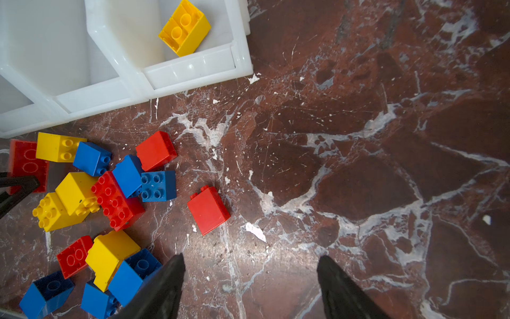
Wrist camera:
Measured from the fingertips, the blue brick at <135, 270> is 0.185 metres away.
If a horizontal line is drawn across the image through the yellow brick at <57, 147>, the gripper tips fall below it.
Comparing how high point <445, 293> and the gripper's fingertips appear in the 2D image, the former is lower.
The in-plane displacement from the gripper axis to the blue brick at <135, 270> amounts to 0.129 metres left and 0.112 metres down.
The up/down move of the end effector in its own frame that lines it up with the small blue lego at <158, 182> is 0.023 metres down.
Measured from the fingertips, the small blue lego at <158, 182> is 0.148 metres away.
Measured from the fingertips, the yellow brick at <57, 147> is 0.279 metres away.
